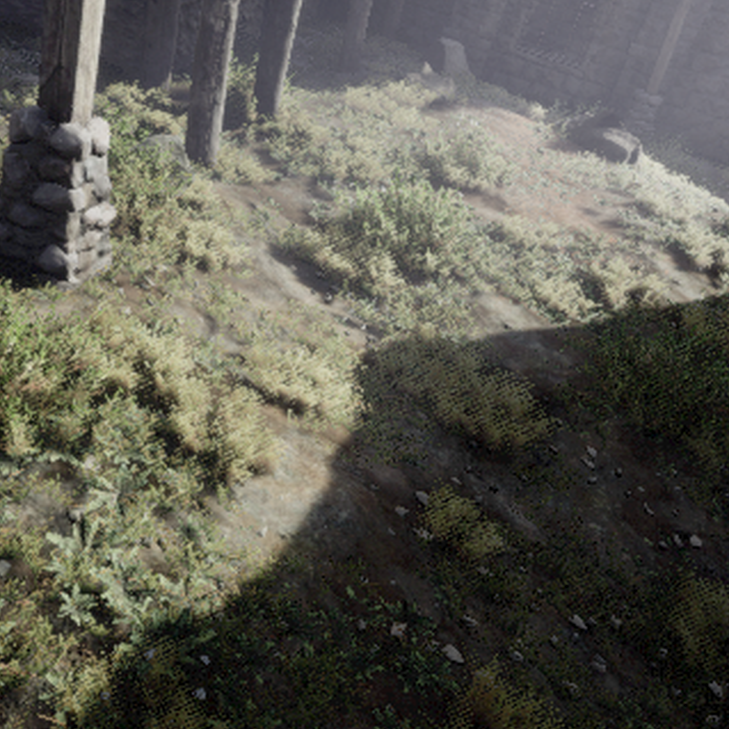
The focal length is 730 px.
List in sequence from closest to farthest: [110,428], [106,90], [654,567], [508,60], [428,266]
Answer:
[110,428]
[654,567]
[428,266]
[106,90]
[508,60]

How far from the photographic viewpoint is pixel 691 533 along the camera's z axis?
6415mm

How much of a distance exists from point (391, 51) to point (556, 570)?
15597 mm

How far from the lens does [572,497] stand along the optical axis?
246 inches

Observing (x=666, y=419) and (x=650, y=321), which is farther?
(x=650, y=321)

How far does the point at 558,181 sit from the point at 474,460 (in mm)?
7576

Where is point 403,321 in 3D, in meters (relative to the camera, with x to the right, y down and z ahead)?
(0.36, -0.47, 7.57)

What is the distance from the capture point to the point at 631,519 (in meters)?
6.30

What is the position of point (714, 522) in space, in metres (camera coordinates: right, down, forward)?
(2.84, 1.27, 6.60)

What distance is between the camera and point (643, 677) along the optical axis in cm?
464

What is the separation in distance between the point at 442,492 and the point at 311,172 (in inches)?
253

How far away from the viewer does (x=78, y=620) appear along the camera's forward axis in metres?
3.03

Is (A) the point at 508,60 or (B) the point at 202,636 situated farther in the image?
(A) the point at 508,60

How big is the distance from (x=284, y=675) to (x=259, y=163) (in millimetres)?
7594

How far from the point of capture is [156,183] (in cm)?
660

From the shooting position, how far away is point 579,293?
932cm

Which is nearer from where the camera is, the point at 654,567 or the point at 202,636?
the point at 202,636

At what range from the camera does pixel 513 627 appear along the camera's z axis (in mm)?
4373

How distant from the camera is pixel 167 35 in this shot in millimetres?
11050

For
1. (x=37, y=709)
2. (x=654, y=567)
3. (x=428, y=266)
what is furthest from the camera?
(x=428, y=266)

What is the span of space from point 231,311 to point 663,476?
404 centimetres

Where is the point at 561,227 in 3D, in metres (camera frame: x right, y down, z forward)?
(2.74, -2.00, 10.77)

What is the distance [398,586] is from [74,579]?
178 centimetres
